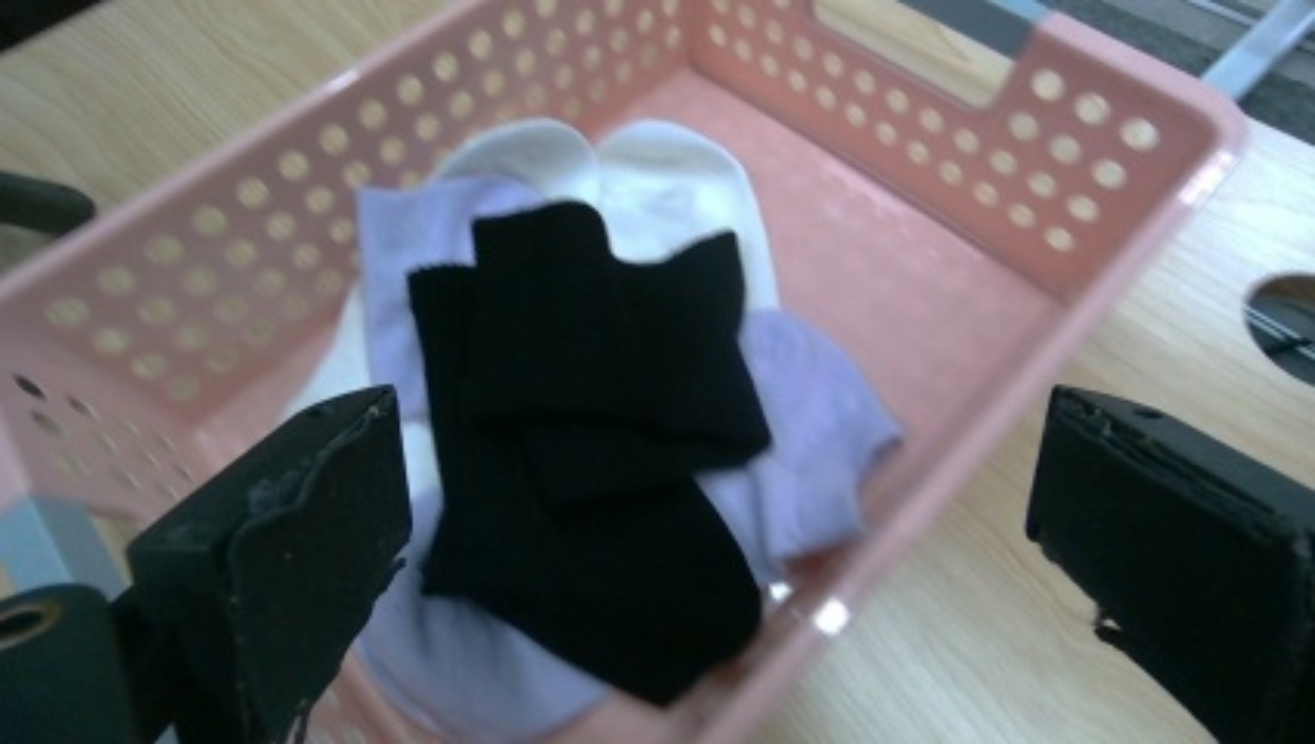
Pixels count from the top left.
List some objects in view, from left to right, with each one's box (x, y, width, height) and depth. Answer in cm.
pink plastic basket: [0, 0, 1244, 741], 25.9 cm
white sock: [282, 291, 326, 450], 19.2 cm
lavender sock: [288, 301, 611, 440], 19.2 cm
lavender sock: [357, 177, 186, 245], 23.8 cm
black sock: [409, 267, 351, 437], 17.9 cm
black sock: [462, 202, 307, 303], 19.1 cm
white sock: [595, 121, 183, 189], 27.2 cm

